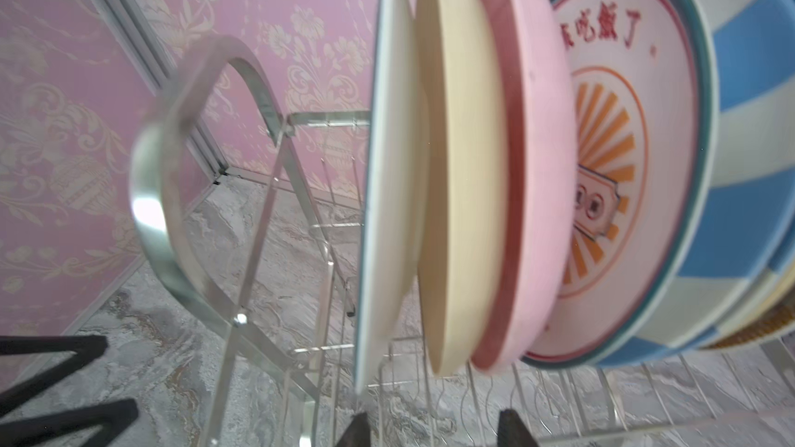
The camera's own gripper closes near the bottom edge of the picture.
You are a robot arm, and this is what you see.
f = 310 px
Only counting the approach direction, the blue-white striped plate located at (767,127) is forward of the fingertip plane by 5 centimeters.
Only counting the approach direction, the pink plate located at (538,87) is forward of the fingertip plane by 4 centimeters.
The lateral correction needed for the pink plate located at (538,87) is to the right.
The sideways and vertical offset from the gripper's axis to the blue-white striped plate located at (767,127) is 11 centimeters right and 8 centimeters up.
